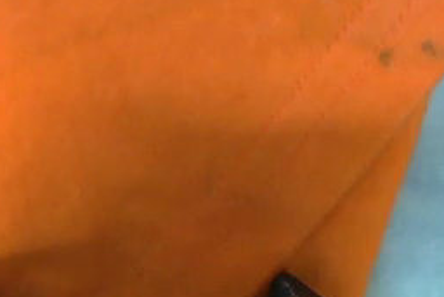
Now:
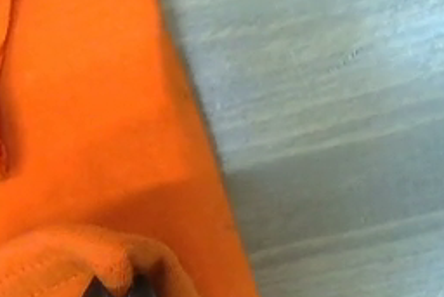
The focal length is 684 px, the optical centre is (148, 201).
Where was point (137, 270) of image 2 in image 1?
moved
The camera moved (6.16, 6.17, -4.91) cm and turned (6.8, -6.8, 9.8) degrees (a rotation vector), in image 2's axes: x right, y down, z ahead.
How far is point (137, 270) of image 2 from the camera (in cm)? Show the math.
Match in image 1: it moved, so can't triangulate
Depth by eye ≈ 14.7 cm
